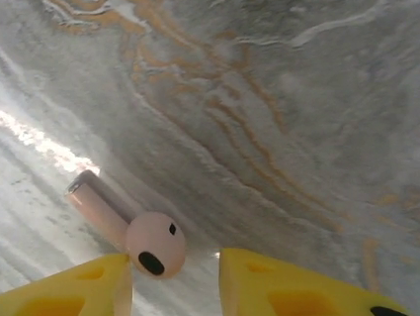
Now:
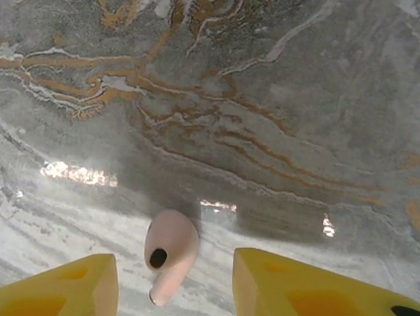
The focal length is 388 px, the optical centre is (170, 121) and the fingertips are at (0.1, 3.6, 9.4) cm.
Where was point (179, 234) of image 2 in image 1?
[125, 199]
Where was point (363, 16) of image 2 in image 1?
[401, 35]
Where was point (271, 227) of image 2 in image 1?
[224, 221]
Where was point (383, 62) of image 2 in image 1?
[400, 90]
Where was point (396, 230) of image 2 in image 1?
[344, 264]
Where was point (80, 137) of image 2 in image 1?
[58, 52]
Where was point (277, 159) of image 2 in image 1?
[258, 152]
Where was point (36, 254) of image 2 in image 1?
out of view
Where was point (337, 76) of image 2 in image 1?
[352, 87]
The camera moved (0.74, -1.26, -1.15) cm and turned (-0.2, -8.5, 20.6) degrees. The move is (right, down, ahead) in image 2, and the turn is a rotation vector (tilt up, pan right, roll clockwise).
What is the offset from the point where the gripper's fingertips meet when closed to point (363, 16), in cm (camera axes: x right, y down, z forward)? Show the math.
Same point in image 1: (401, 35)
Lens distortion: small
Corrected for the turn = (401, 35) rotated by (0.2, 8.5, -20.6) degrees = (434, -70)
Shift in y = -70 - 16 = -86 px
Pixels from centre = -70 - 121 = -191 px
Depth = (focal length × move down - pixels from centre × move ahead) / shift = (388 × (-1.26) - (-191) × (-1.15)) / (-86) = (-488.88 - 219.65) / (-86) = -708.53 / (-86) = 8.2 cm
Right of the camera = (x - centre x) × depth / focal length = (363 - 170) × 8.2 / 388 = 4.1 cm
Down from the camera = (y - centre y) × depth / focal length = (16 - 121) × 8.2 / 388 = -2.2 cm
Offset = (right, down, depth) - fingertips = (4.1, -2.2, 8.2) - (0.1, 3.6, 9.4) = (4.0, -5.8, -1.2) cm
Is that point where the fingertips would close? no
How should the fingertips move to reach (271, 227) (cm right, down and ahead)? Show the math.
Same point in image 1: (224, 221)
Lens distortion: small
Corrected for the turn = (224, 221) rotated by (0.2, 8.5, -20.6) degrees = (316, 187)
Shift in x = 316 - 271 = 45 px
Pixels from centre = 316 - 170 = 146 px
Depth = (focal length × move right - pixels from centre × move ahead) / shift = (388 × 0.74 - 146 × (-1.15)) / 45 = (287.12 - (-167.9)) / 45 = 455.02 / 45 = 10.1 cm
Right of the camera = (x - centre x) × depth / focal length = (271 - 170) × 10.1 / 388 = 2.6 cm
Down from the camera = (y - centre y) × depth / focal length = (227 - 121) × 10.1 / 388 = 2.8 cm
Offset = (right, down, depth) - fingertips = (2.6, 2.8, 10.1) - (0.1, 3.6, 9.4) = (2.5, -0.8, 0.7) cm
Is that point where the fingertips would close? maybe
